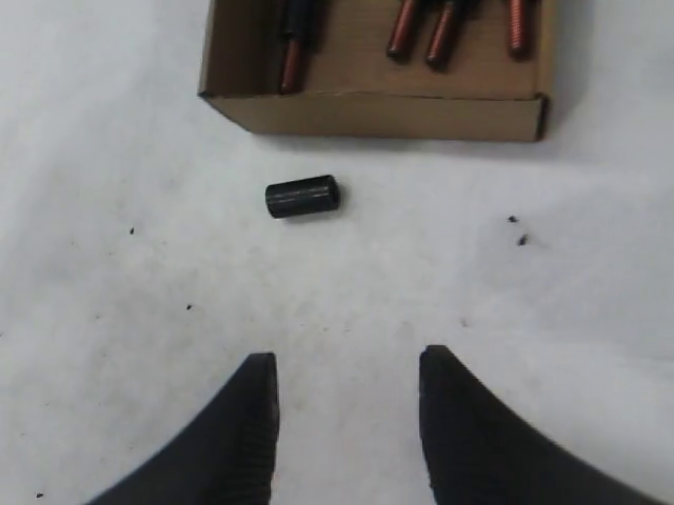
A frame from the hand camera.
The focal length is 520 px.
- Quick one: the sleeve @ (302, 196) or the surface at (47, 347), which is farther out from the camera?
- The more distant is the surface at (47, 347).
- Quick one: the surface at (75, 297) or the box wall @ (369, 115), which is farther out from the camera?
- The more distant is the surface at (75, 297).
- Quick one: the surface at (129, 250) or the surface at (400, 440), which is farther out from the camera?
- The more distant is the surface at (129, 250).
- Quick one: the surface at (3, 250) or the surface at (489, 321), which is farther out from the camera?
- The more distant is the surface at (3, 250).
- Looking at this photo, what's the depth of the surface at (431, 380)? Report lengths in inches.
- The camera is 4.0 inches from the surface at (431, 380).
